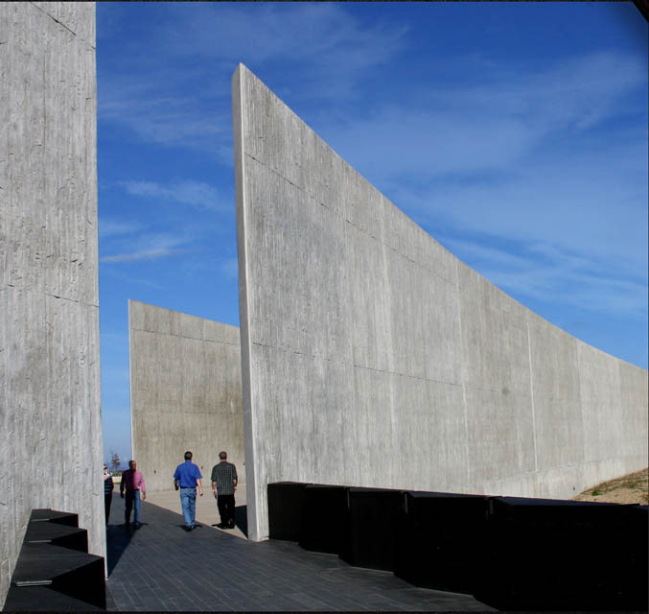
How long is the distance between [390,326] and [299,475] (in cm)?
590

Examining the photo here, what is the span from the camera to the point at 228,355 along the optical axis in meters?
31.2

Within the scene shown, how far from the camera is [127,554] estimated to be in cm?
1126

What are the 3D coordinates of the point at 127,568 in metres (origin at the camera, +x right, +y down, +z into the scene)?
(-2.55, 3.38, 9.98)

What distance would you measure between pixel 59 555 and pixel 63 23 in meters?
6.74

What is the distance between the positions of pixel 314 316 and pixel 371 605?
772cm

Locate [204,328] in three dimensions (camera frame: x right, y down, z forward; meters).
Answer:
(-4.64, 0.83, 29.84)

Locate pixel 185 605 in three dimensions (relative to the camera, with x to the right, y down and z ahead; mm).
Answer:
(-1351, 2902, 7496)

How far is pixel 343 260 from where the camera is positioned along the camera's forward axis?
16.2 meters

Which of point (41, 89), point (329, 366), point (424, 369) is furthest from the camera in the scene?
point (424, 369)

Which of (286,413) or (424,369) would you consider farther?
(424,369)

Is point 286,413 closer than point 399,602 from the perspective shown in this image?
No

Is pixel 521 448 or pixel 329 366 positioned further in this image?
pixel 521 448

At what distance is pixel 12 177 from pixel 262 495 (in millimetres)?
6328

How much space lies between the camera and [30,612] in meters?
4.05

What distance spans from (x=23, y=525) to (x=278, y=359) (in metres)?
5.84

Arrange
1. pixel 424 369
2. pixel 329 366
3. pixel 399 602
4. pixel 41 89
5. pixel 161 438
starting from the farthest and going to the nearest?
pixel 161 438, pixel 424 369, pixel 329 366, pixel 41 89, pixel 399 602

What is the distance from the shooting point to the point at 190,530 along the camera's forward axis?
13977 mm

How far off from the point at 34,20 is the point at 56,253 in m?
2.77

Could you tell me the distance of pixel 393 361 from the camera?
18.2 meters

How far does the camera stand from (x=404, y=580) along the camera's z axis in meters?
8.72

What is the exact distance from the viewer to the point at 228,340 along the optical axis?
31.4m

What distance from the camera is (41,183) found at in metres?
8.91
